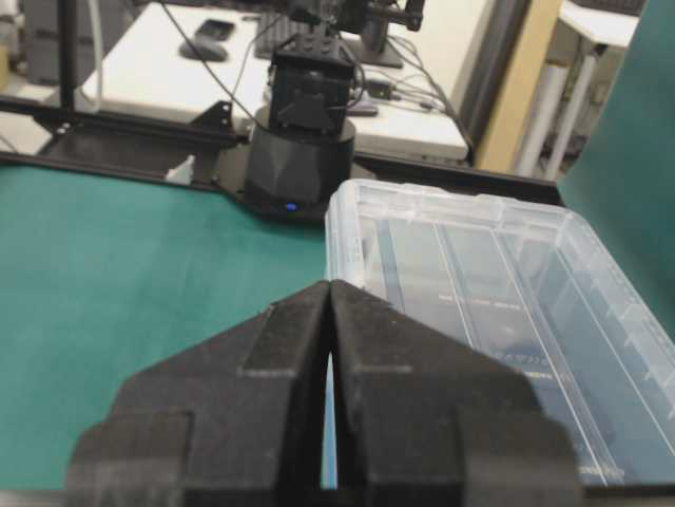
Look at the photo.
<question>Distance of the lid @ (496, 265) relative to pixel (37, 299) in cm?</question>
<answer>38.3 centimetres</answer>
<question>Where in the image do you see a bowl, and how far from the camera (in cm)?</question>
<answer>I can't spot any bowl.</answer>
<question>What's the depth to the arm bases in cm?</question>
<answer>76.8 centimetres</answer>
